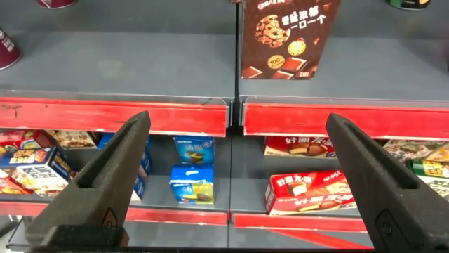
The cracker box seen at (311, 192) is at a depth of 0.538 m.
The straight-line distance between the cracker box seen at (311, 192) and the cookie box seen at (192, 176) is 0.282 m.
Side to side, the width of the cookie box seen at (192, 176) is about 0.100 m.
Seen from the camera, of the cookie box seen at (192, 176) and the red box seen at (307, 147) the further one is the red box.
